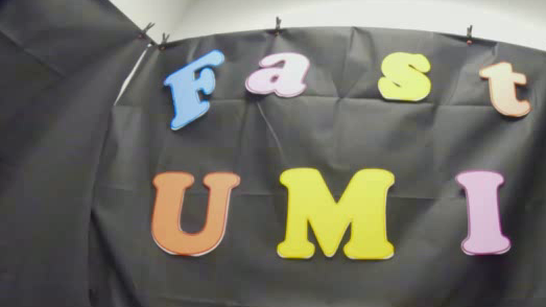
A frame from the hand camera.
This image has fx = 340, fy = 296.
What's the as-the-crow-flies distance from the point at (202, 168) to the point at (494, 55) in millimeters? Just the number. 1203
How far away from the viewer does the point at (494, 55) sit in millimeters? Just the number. 1098
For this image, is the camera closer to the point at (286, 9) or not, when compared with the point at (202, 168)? nope
